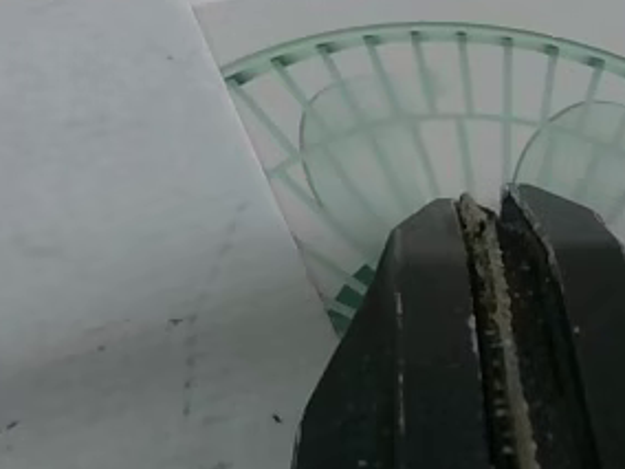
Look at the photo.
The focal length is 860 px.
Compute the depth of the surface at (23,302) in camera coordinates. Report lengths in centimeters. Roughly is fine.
Close to 11 cm.

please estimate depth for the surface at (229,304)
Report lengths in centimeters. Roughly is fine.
It's 11 cm away.

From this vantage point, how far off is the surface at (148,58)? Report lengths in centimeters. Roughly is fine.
About 13 cm.

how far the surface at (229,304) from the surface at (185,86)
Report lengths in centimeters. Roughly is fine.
Roughly 4 cm in a straight line.

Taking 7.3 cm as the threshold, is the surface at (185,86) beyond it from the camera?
yes

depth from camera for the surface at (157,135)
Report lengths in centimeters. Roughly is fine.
That's 12 cm.

